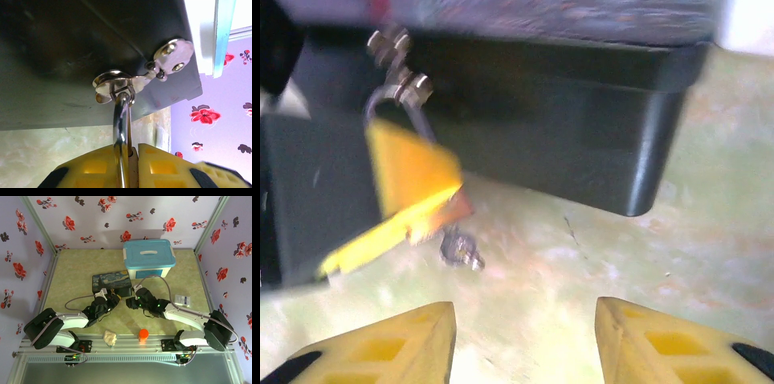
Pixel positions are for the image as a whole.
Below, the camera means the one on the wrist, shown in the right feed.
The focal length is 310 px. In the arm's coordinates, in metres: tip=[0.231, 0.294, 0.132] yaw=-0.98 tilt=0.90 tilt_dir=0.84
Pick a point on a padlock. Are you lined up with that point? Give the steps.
Padlock: at (453, 210)
Spot straight below the gripper: (582, 322)
Offset right in the picture ≈ -0.037 m
Offset up in the picture ≈ 0.044 m
Picture right, in the arm's axes = (cos(yaw), sin(yaw)) = (cos(-0.98), sin(-0.98)) = (0.557, -0.830)
Picture up, in the arm's axes = (-sin(yaw), cos(yaw)) = (0.830, 0.557)
Move = offset right × picture right + offset up × picture up = -0.037 × (0.557, -0.830) + 0.044 × (0.830, 0.557) = (0.016, 0.055) m
Target = tip + move = (0.231, 0.294) + (0.016, 0.055) = (0.247, 0.349) m
Length of the move = √(0.016² + 0.055²) = 0.057 m
Lined up (within 0.02 m)? 0.057 ≥ 0.02, so no
